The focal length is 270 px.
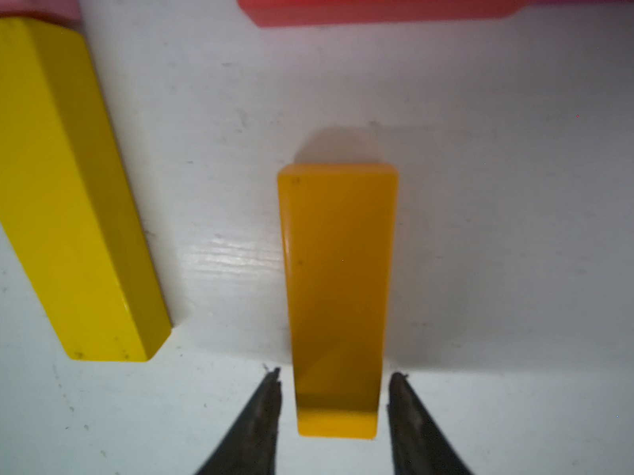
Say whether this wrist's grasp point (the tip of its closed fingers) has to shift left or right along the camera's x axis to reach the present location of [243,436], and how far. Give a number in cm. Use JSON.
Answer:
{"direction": "left", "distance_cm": 2.2}

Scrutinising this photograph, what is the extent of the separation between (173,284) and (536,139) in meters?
0.12

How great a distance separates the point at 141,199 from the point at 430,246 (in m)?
0.09

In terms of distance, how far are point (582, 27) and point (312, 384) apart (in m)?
0.11

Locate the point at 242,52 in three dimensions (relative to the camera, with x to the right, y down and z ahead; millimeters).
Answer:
(-19, -43, 67)

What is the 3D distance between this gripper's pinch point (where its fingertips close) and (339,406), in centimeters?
0.8

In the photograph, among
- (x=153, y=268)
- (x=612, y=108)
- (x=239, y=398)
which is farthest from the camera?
(x=239, y=398)

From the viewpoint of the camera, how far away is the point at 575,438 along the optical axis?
4.30 inches

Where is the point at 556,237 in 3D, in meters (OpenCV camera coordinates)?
(0.072, 0.000, 0.078)

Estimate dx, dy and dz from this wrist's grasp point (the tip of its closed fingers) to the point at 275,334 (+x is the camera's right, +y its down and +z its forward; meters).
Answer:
(-0.019, -0.016, 0.006)

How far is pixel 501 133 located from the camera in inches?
2.73

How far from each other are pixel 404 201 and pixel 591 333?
8.1 cm

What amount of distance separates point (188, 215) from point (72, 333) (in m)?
0.05

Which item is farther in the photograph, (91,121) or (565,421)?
(565,421)

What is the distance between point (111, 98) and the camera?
74 mm

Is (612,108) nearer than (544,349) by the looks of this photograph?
Yes

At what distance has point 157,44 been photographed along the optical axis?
0.223 ft

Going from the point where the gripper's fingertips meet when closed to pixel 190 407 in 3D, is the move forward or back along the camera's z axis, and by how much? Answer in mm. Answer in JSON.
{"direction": "forward", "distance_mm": 24}

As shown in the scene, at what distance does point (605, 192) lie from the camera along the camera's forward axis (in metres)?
0.07

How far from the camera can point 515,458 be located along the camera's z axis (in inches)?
4.59

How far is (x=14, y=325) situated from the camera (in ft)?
0.35

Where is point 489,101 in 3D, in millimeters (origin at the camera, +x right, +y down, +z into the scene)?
(45, -33, 67)

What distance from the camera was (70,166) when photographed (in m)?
0.07

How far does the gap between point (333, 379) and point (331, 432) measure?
0.075ft

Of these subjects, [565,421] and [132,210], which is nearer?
[132,210]

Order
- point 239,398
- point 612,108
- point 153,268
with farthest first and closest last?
point 239,398 > point 153,268 > point 612,108

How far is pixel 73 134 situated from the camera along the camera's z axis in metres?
0.07
